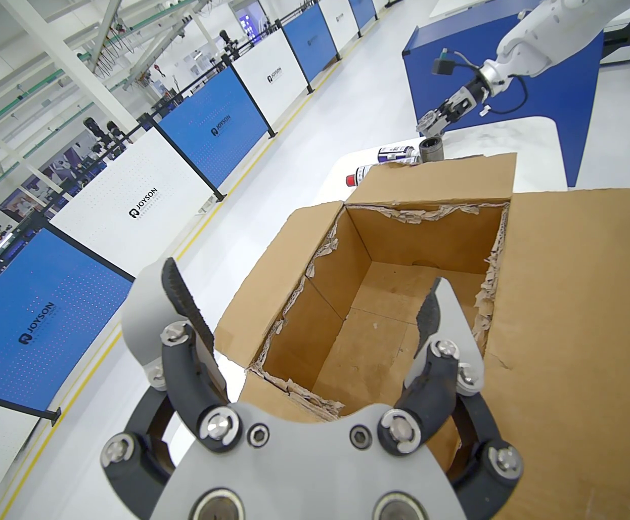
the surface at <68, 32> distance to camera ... 4.70 meters
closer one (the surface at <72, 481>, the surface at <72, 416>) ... the surface at <72, 481>
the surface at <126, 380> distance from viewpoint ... 1.74 meters
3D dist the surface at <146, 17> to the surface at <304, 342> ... 9.32 meters
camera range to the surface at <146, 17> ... 5.67 meters
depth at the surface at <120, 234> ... 2.29 meters
